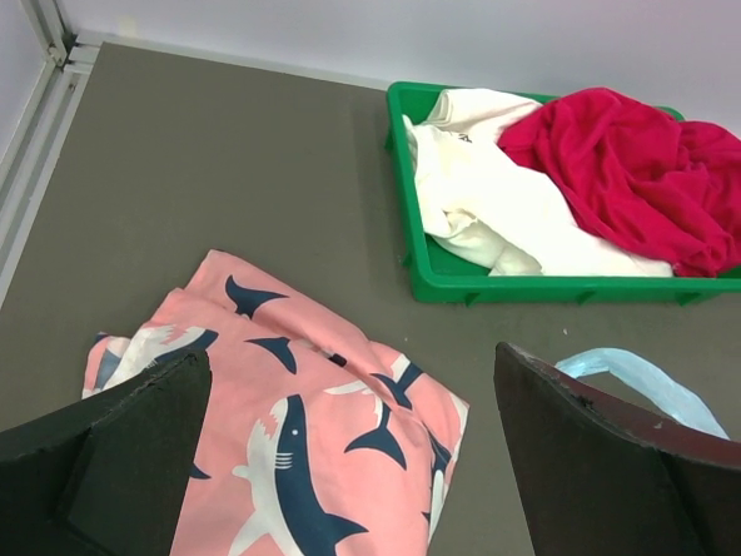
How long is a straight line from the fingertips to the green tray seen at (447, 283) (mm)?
approx. 281 millimetres

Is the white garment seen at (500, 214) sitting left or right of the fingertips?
right

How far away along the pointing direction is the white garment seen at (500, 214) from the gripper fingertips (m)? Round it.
approx. 0.30 metres

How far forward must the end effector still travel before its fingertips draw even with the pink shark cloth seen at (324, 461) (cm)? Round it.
approx. 5 centimetres

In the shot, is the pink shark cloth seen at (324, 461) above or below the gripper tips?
below

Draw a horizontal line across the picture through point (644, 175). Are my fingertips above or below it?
below

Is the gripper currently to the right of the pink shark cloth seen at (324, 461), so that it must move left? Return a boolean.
true

